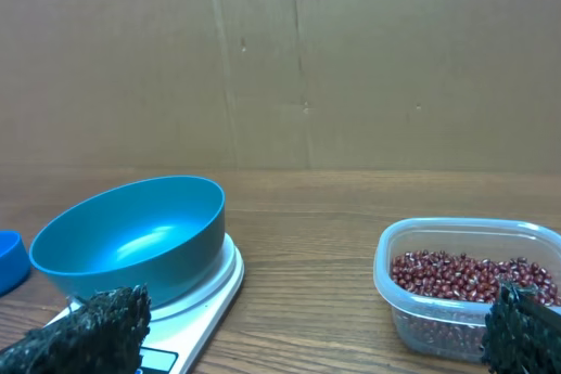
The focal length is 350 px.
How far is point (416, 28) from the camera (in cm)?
53.0
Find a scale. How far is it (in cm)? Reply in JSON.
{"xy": [185, 323], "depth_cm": 31.1}
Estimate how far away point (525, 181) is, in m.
0.550
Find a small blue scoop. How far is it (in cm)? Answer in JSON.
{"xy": [3, 258], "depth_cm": 38.9}
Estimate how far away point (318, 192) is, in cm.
57.2
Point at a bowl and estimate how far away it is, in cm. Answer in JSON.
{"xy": [138, 236], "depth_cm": 39.5}
